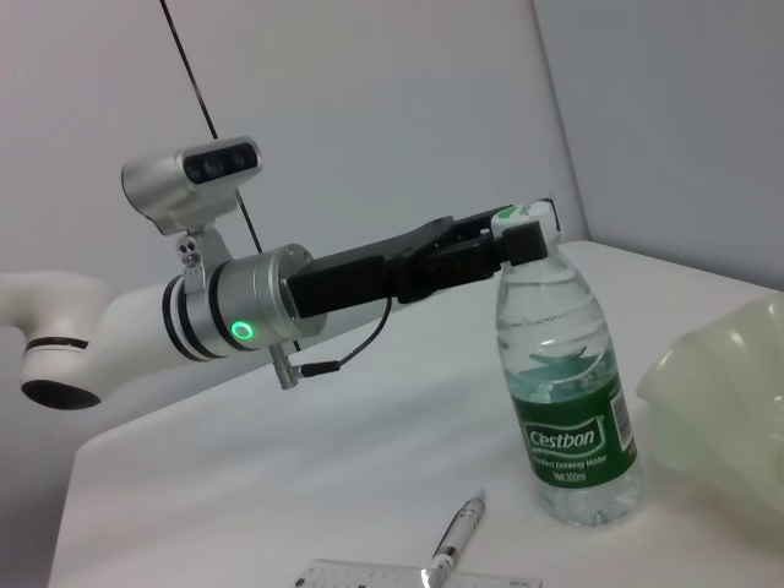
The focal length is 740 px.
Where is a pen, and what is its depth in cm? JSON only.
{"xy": [453, 544], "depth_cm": 42.0}
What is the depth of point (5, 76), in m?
0.685
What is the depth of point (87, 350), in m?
0.463
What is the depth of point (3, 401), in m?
0.742
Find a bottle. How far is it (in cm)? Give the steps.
Location: (556, 352)
Endpoints: (515, 207), (605, 524)
Apparent size = sqrt((605 - 515)^2 + (524 - 207)^2) = 330 px
Actual size: about 18.1 cm
Depth = focal length * actual size / apparent size = 740 * 18.1 / 330 = 40.6 cm
